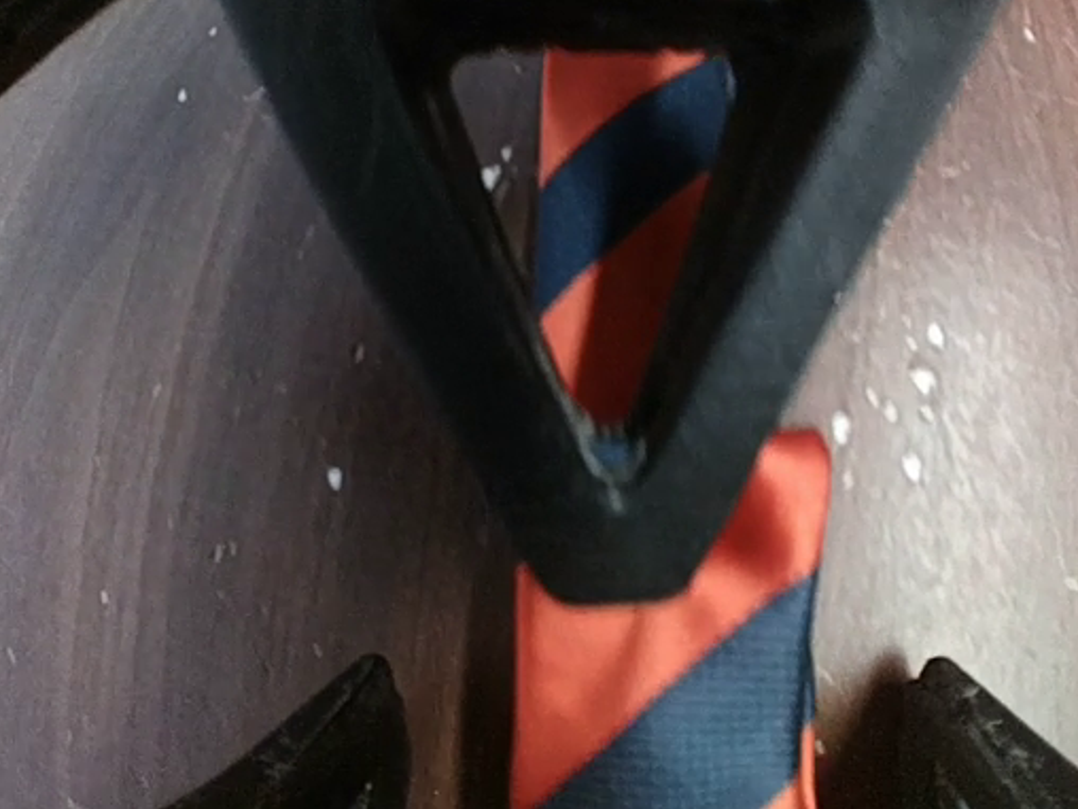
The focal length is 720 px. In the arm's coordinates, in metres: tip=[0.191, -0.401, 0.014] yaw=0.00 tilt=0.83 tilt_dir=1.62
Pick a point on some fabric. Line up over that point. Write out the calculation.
Fabric: at (658, 710)
Where the gripper would land: (654, 704)
Gap right in the picture ≈ 0.002 m
Gap up in the picture ≈ 0.002 m
Picture right, in the arm's axes = (cos(yaw), sin(yaw)) = (cos(0.00), sin(0.00)) = (1.000, 0.000)
Picture up, in the arm's axes = (-sin(yaw), cos(yaw)) = (0.000, 1.000)
Move = gap right × picture right + gap up × picture up = 0.002 × (1.000, 0.000) + 0.002 × (0.000, 1.000) = (0.002, 0.002) m
Goal = tip + move = (0.191, -0.401) + (0.002, 0.002) = (0.193, -0.399) m
Length of the move = √(0.002² + 0.002²) = 0.003 m
Lined up before moving (within 0.02 m)? 0.003 < 0.02, so yes
